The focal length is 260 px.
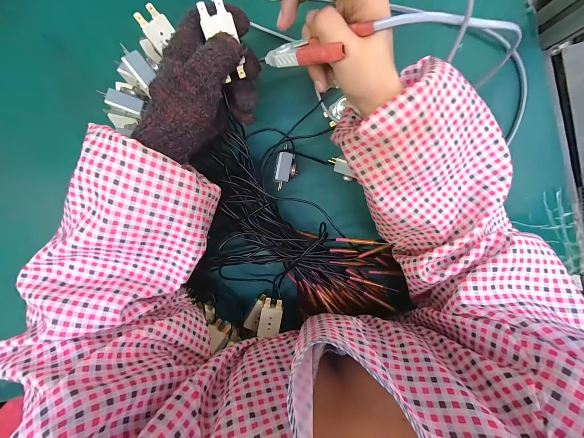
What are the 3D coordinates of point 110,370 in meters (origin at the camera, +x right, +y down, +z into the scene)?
(-0.140, 0.117, 0.198)

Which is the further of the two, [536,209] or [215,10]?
[536,209]

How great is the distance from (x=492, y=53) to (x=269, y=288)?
1.338ft

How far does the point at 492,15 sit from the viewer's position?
326 millimetres

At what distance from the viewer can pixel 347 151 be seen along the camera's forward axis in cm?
23.3

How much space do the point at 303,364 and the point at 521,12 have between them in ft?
1.52

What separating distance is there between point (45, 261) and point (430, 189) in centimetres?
35.7

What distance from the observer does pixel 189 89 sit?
0.21 m

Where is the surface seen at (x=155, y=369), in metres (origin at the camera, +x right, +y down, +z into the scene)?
(-0.113, 0.125, 0.213)

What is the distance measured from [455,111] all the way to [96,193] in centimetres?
31.4

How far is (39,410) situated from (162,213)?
0.15 m

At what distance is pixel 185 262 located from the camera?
0.26 metres

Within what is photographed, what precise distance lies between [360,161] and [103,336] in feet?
0.93

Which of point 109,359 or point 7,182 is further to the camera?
point 7,182

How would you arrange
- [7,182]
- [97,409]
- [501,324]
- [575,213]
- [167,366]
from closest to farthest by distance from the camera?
[97,409], [501,324], [167,366], [575,213], [7,182]

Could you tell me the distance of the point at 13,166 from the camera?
747 mm

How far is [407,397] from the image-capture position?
0.19 metres

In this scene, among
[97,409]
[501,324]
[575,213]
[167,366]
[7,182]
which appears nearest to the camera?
[97,409]

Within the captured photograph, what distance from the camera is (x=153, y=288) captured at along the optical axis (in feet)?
0.81

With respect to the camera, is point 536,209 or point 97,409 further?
point 536,209

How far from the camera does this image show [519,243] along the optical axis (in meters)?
0.23

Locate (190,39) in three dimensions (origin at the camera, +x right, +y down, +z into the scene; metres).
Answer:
(-0.087, -0.154, 0.221)

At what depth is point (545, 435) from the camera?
149 millimetres
